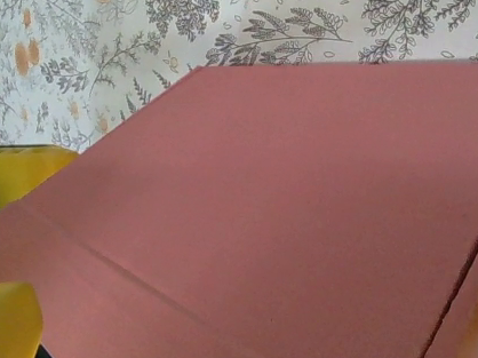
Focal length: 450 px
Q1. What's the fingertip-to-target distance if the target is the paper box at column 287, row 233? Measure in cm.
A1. Approx. 2.9 cm.

